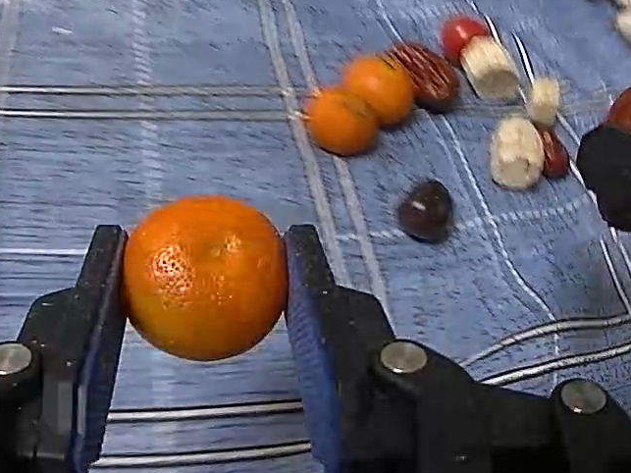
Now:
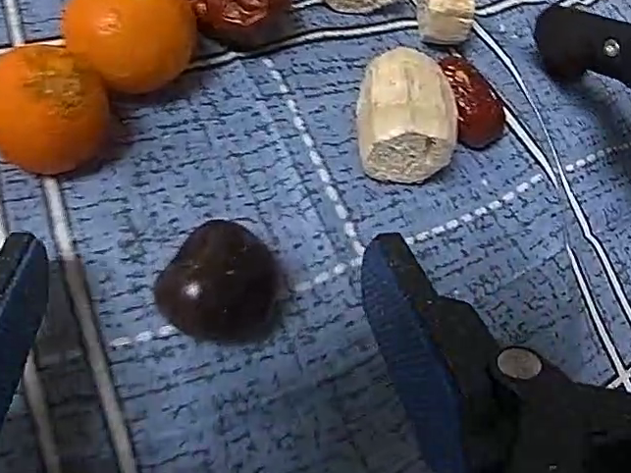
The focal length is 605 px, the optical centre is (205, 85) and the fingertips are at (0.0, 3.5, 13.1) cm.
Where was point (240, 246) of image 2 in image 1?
[441, 195]
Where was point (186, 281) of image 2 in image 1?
[417, 203]
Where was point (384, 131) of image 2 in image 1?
[505, 157]
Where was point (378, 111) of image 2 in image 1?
[502, 146]
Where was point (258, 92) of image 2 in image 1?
[439, 133]
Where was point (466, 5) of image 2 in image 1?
[554, 100]
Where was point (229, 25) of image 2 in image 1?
[428, 96]
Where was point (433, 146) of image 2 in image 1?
[530, 169]
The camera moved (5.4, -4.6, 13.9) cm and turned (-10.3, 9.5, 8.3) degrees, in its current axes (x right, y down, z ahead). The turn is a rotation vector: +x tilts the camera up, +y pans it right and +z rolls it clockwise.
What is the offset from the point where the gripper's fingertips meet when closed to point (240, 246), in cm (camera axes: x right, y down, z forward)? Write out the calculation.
Same point in image 1: (441, 195)
Lens distortion: large, but it has little effect on this depth
Without the rotation = (441, 195) rotated by (10.3, -9.5, -8.3) degrees = (334, 57)
Parallax in y = 57 − 246 = -189 px
Pixels from centre = 57 − 85 = -28 px
Depth = (focal length × move down − pixels from centre × move ahead) / parallax = (605 × (-4.6) − (-28) × 13.9) / (-189) = (-2783 − (-389.2)) / (-189) = -2393.8 / (-189) = 12.7 cm
Right of the camera = (x − centre x) × depth / focal length = (240 − 205) × 12.7 / 605 = 0.7 cm
Down from the camera = (y − centre y) × depth / focal length = (246 − 85) × 12.7 / 605 = 3.4 cm
From the fingertips = (right, down, depth) − fingertips = (0.7, 3.4, 12.7) − (0.0, 3.5, 13.1) = (0.7, -0.1, -0.4) cm
Between the fingers? yes
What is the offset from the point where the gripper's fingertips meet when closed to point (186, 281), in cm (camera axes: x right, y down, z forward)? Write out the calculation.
Same point in image 1: (417, 203)
Lens distortion: large, but it has little effect on this depth
Without the rotation = (417, 203) rotated by (10.3, -9.5, -8.3) degrees = (314, 67)
Parallax in y = 67 − 281 = -214 px
Pixels from centre = 67 − 85 = -18 px
Depth = (focal length × move down − pixels from centre × move ahead) / parallax = (605 × (-4.6) − (-18) × 13.9) / (-214) = (-2783 − (-250.2)) / (-214) = -2532.8 / (-214) = 11.8 cm
Right of the camera ≈ -0.4 cm
Down from the camera ≈ 4.0 cm
From the fingertips = (right, down, depth) − fingertips = (-0.4, 4.0, 11.8) − (0.0, 3.5, 13.1) = (-0.4, 0.5, -1.3) cm
Between the fingers? yes
